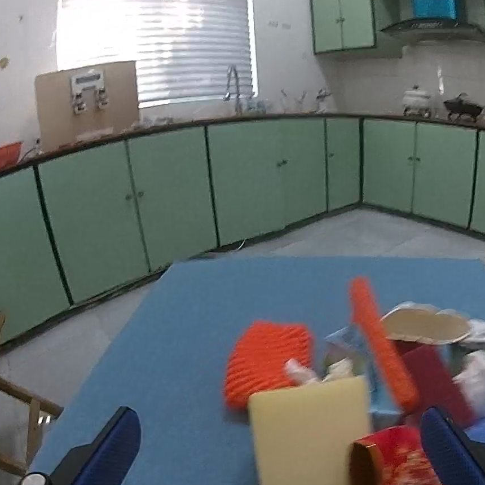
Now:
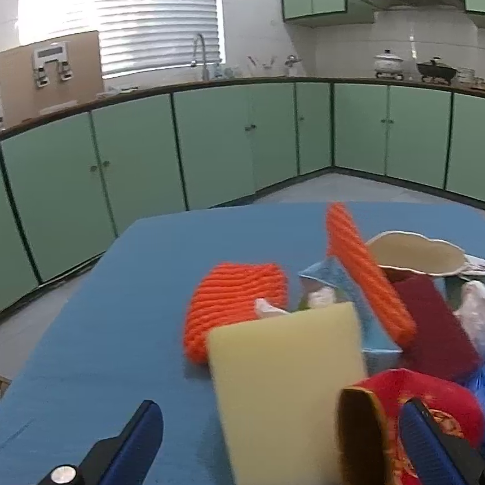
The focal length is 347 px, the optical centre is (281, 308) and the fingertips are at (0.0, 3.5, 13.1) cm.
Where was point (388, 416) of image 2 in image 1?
[387, 463]
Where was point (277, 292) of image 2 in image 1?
[305, 351]
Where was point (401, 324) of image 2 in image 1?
[404, 394]
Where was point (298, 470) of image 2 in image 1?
out of view
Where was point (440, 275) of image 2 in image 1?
[446, 343]
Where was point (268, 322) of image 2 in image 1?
[297, 391]
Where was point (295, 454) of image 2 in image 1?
out of view
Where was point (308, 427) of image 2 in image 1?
[324, 470]
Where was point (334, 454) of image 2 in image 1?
out of view
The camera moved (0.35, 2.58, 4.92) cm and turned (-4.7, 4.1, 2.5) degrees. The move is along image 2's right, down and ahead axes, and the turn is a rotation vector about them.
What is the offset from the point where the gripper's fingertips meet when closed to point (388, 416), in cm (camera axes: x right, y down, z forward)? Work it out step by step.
Same point in image 1: (387, 463)
Lens distortion: too large to triangulate
Depth ≈ 13.2 cm
Right of the camera ≈ 4.4 cm
Down from the camera ≈ 4.4 cm
From the fingertips = (right, down, depth) - fingertips = (4.4, 4.4, 13.2) - (0.0, 3.5, 13.1) = (4.4, 0.9, 0.1) cm
Would closing now pinch that exact spot? maybe
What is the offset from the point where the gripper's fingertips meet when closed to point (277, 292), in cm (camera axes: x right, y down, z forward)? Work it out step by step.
Same point in image 1: (305, 351)
Lens distortion: small
Corrected for the turn = (305, 351) rotated by (4.7, -4.1, -2.5) degrees = (281, 322)
Shift in y = 322 - 292 = 30 px
Pixels from centre = 322 - 308 = 14 px
Depth = (focal length * move down - pixels from centre * move ahead) / shift = (347 * 2.58 - 14 * 4.92) / 30 = (895.26 - 68.88) / 30 = 826.38 / 30 = 27.5 cm
Right of the camera = (x - centre x) * depth / focal length = (277 - 281) * 27.5 / 347 = -0.3 cm
Down from the camera = (y - centre y) * depth / focal length = (292 - 308) * 27.5 / 347 = -1.3 cm
From the fingertips = (right, down, depth) - fingertips = (-0.3, -1.3, 27.5) - (0.0, 3.5, 13.1) = (-0.3, -4.8, 14.4) cm
Would closing now pinch that exact spot? no
